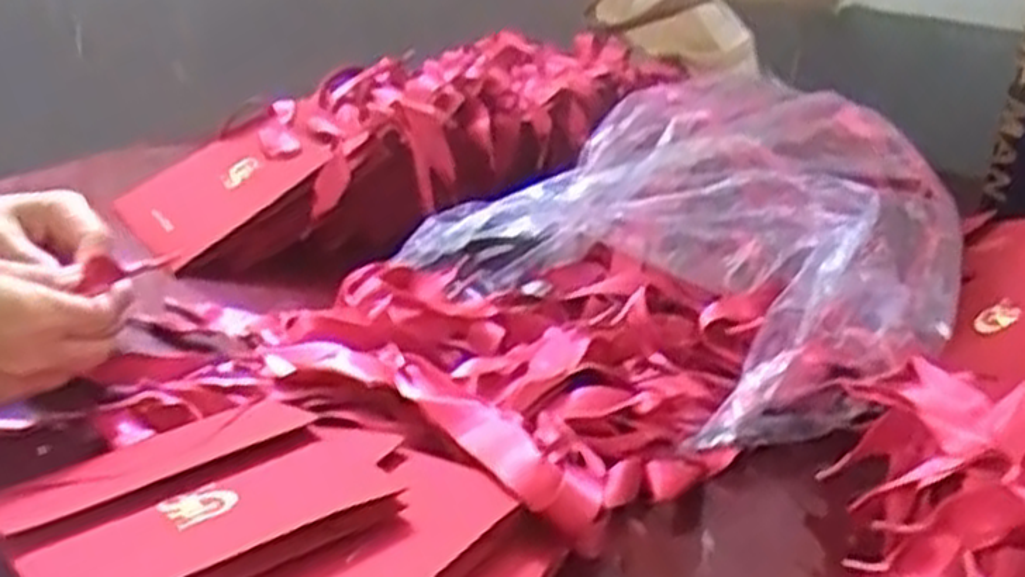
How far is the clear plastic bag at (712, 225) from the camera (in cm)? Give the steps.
Endpoints: (393, 261), (963, 261)
True span ≈ 39.7 cm
Span in pixels = 963 − 393 = 570 px
Focal length ≈ 1080 px
Distance = focal length × true span / span in pixels = 1080 × 39.7 / 570 = 75.2 cm
